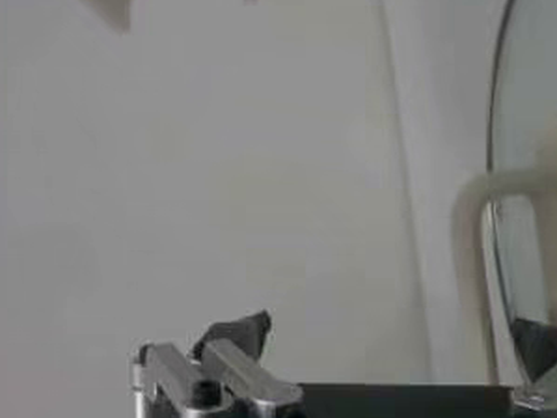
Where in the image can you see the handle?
(526, 234)

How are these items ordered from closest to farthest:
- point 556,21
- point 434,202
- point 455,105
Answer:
point 556,21, point 455,105, point 434,202

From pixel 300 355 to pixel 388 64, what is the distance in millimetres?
289

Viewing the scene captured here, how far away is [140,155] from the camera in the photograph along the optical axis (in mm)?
592

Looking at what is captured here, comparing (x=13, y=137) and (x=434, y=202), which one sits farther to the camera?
(x=13, y=137)

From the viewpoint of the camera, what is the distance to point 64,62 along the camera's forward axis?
1.933 feet

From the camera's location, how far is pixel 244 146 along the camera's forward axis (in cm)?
58.5

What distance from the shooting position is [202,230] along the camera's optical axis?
59.4cm

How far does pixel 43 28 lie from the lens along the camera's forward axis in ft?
1.93

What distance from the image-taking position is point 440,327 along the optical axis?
53.5 centimetres

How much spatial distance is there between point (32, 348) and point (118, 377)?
8.3cm

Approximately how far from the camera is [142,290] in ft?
1.98

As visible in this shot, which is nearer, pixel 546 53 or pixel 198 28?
pixel 546 53

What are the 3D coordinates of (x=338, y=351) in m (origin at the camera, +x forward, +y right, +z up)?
(0.596, 0.059, -0.137)

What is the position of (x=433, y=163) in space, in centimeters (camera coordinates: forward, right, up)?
(46.8, 12.2, 3.6)

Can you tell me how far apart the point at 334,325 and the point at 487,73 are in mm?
331

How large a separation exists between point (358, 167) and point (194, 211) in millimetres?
159

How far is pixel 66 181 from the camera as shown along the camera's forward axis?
598 mm
